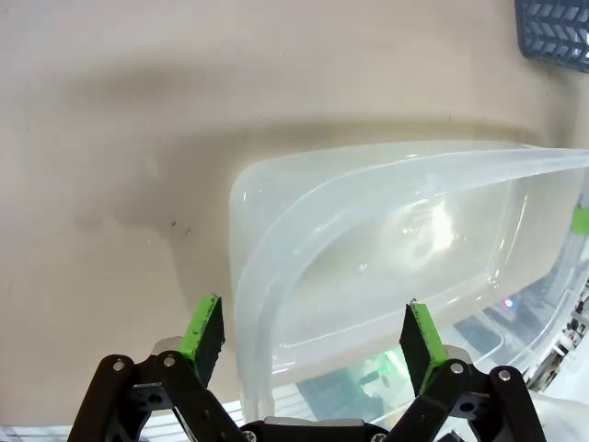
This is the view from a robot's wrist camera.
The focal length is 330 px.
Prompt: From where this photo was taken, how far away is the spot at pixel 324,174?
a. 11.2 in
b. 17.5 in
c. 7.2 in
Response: c

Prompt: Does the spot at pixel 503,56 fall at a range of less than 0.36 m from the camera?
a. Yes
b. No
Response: a

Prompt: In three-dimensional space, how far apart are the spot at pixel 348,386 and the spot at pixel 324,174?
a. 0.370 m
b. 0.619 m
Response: a

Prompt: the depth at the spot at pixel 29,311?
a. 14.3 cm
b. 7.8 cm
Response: a

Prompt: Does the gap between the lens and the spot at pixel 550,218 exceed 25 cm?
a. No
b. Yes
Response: b

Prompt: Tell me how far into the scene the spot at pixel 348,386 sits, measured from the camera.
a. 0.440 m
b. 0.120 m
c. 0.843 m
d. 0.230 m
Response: a

